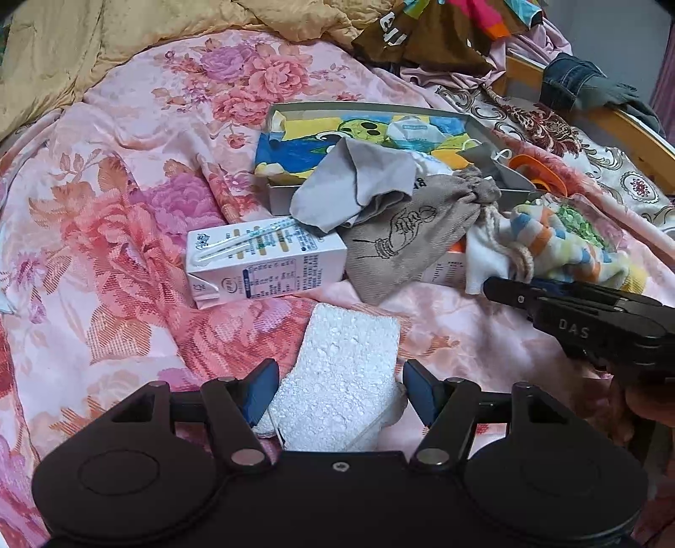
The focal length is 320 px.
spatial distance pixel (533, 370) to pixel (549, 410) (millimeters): 176
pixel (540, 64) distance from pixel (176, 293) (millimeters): 842
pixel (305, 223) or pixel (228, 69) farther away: pixel (228, 69)
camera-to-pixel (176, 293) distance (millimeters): 211
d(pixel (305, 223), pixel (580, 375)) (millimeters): 264
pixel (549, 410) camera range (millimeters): 74
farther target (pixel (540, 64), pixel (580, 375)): pixel (540, 64)
